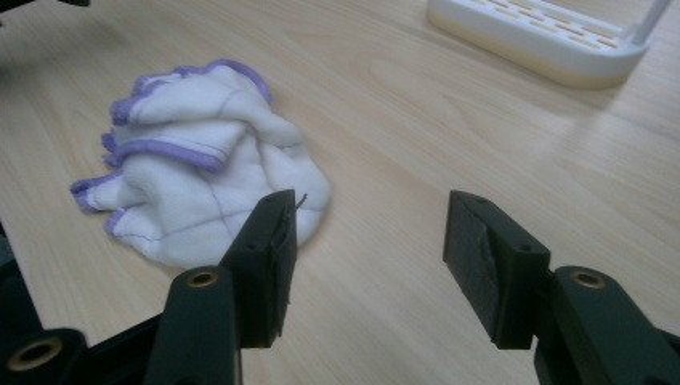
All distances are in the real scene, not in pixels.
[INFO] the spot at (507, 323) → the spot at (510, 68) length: 24 cm
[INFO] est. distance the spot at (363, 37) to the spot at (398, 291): 22 cm
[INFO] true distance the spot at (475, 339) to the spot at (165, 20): 38 cm
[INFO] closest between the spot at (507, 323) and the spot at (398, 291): the spot at (507, 323)
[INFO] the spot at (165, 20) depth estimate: 34 cm
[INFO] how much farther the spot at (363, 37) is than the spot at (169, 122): 12 cm
